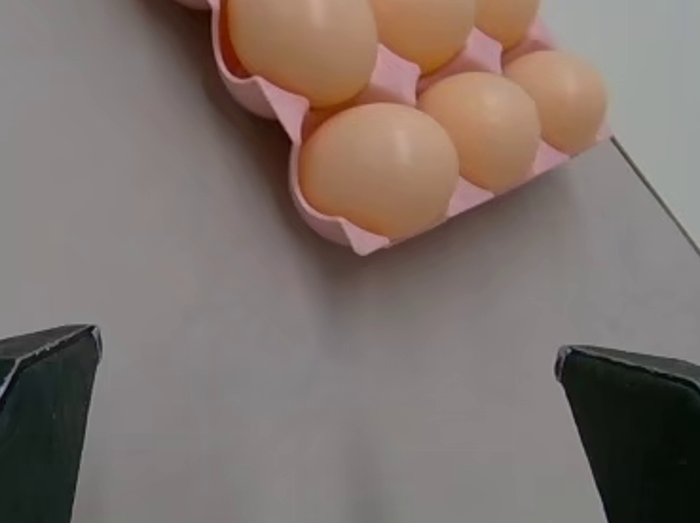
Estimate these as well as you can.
**Before the grasp: does the egg @ (378, 165) fit within a 3 in grip aperture? Yes or no?**
Yes.

